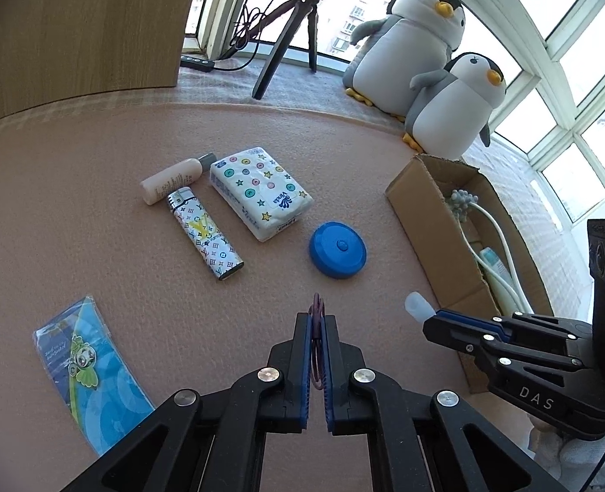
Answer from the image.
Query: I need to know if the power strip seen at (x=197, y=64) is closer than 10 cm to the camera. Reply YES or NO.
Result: NO
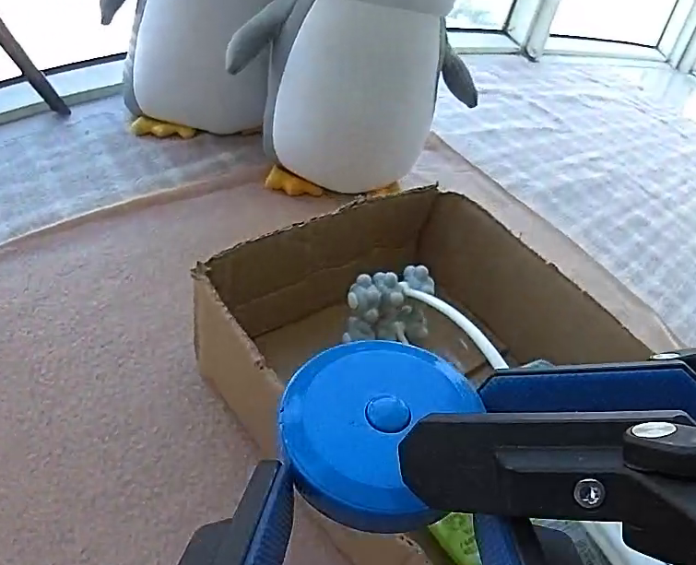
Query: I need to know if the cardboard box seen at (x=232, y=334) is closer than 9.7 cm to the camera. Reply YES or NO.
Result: NO
